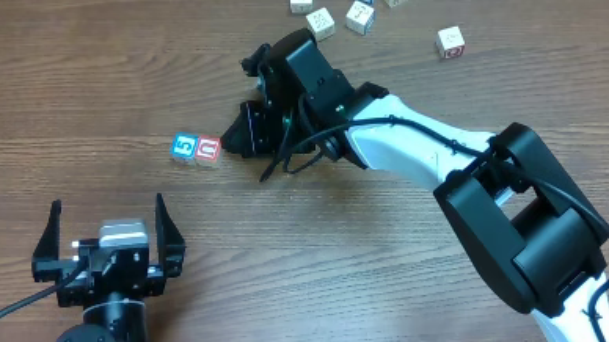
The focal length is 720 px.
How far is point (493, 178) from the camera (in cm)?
57.2
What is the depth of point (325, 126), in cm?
73.5
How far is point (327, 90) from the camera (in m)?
0.765
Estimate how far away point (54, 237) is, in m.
0.695
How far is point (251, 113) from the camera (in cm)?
83.6
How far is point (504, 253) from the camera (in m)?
0.535
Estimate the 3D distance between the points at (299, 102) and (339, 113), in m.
0.109
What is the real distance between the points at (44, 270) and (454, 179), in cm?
40.2
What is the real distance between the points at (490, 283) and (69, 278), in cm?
38.7
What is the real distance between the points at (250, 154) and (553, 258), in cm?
40.1
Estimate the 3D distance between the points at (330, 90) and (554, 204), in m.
0.301
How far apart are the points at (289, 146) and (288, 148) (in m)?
0.006
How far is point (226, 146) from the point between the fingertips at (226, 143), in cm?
0.9
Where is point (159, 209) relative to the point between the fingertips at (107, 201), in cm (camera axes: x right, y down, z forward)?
5.5, 0.8, -0.3
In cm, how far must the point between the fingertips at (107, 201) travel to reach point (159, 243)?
7.0
